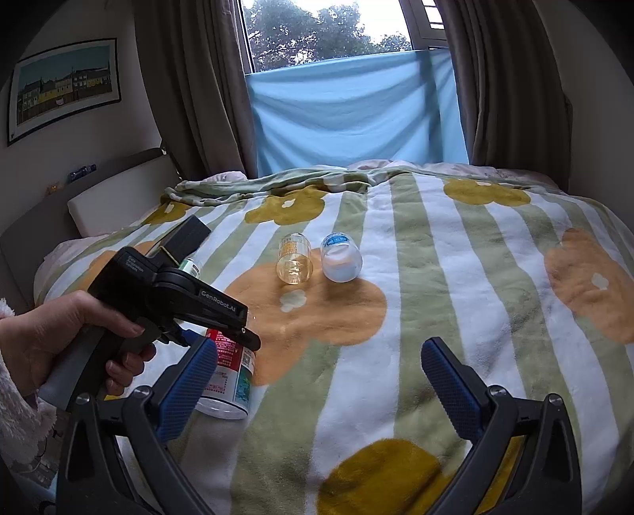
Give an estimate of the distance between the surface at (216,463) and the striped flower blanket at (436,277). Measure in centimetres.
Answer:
approx. 37.5 cm
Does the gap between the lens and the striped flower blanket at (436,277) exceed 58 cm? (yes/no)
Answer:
no
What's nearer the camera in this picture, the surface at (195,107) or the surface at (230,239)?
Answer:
the surface at (230,239)
